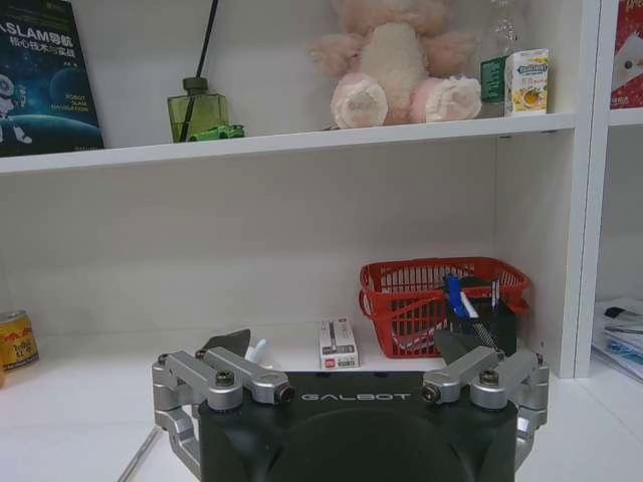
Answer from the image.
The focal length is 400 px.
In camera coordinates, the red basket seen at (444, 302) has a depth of 57 centimetres.
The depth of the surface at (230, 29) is 67 centimetres.
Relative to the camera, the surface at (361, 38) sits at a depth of 59 centimetres.
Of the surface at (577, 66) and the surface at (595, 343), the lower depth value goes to the surface at (577, 66).
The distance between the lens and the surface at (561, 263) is 51 centimetres.
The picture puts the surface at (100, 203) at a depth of 75 centimetres.
